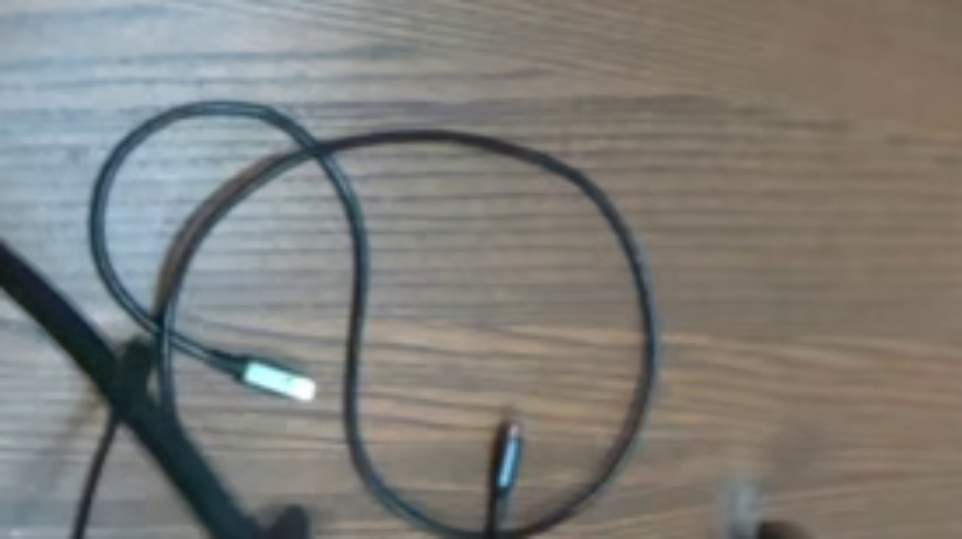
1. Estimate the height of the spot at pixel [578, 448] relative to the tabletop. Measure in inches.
0.0
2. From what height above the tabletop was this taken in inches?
18.2
